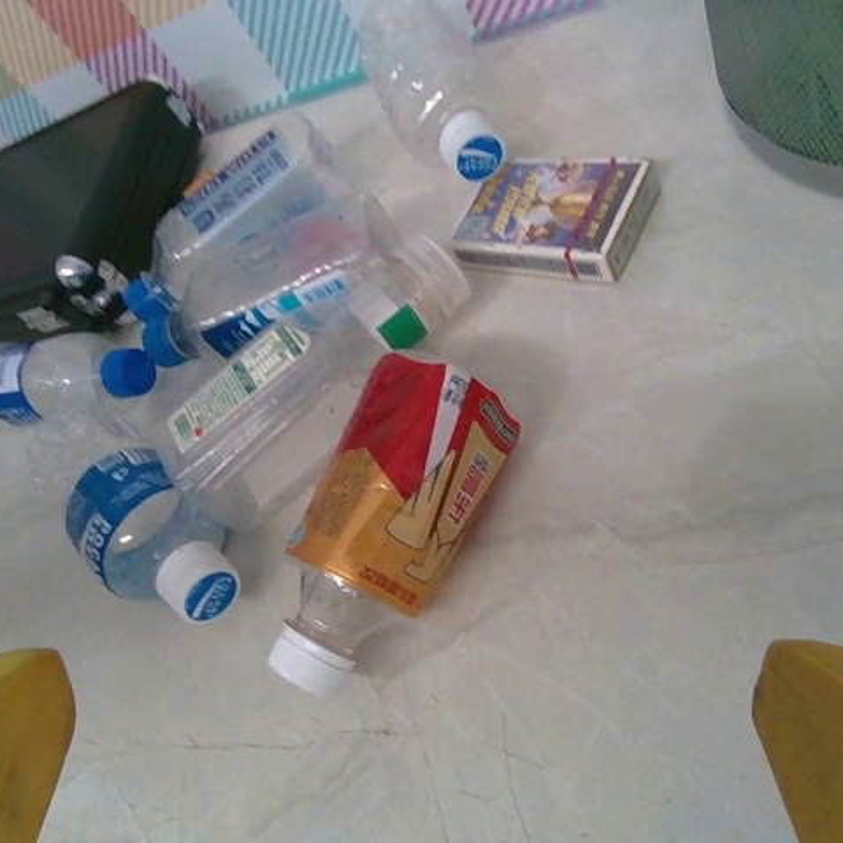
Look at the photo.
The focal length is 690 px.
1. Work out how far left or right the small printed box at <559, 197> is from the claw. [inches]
2.9 inches to the right
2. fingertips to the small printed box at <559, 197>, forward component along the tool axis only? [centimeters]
27.9 centimeters
